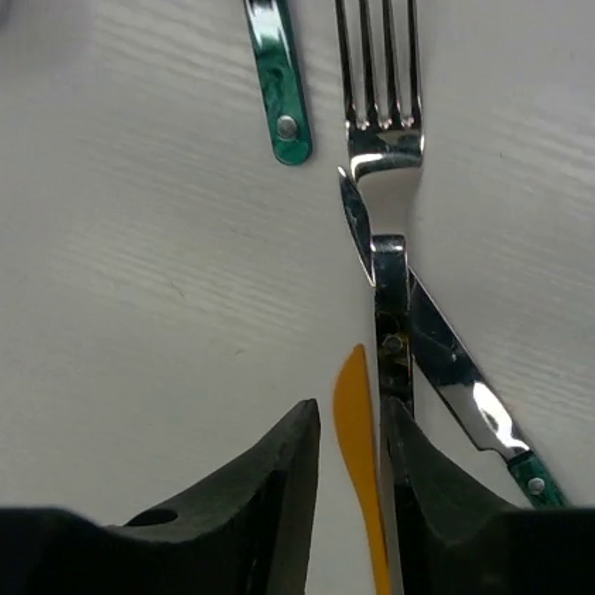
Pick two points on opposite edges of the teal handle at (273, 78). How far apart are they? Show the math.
Real span ≈ 1.3 cm
Edge pixels: (259, 81), (300, 74)
Apparent span = √((300 − 259)² + (81 − 74)²) = 42 px
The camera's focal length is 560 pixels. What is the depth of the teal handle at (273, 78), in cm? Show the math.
Distance = focal length × real span / apparent span = 560 × 1.3 / 42 = 17.3 cm
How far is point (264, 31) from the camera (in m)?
0.165
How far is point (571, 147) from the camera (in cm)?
17.4
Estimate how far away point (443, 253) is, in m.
0.189
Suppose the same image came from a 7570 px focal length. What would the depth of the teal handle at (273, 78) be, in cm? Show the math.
Distance = focal length × real span / apparent span = 7570 × 1.3 / 42 = 234.3 cm
